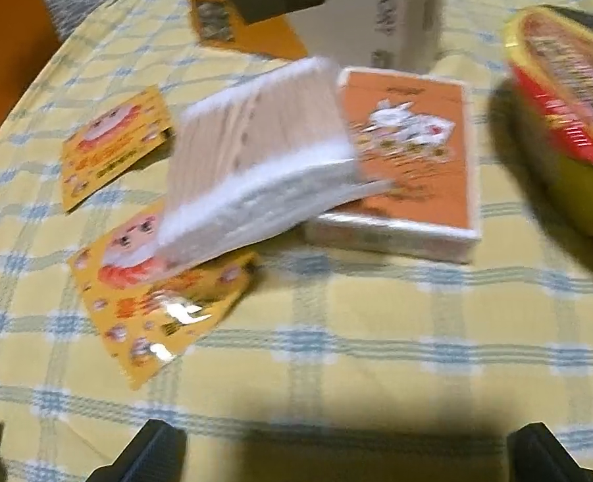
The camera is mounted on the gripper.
pixel of the swab pack:
column 257, row 165
distance from camera to the spot at pixel column 188, row 414:
5 in.
measured depth of the spot at pixel column 564, row 459:
3 in.
